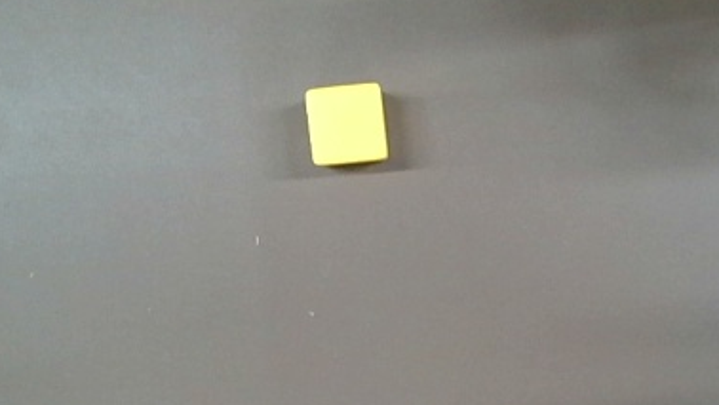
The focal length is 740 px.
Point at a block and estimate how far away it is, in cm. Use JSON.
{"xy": [347, 126], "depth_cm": 48.7}
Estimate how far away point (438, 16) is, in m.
0.520
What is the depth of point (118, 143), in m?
0.534
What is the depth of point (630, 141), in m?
0.535
